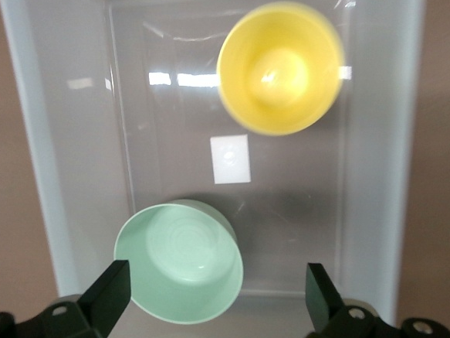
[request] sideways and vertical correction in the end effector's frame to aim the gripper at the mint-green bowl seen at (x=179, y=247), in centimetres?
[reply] left 5.1 and down 3.7
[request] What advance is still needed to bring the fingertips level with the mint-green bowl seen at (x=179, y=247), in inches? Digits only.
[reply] 5.8
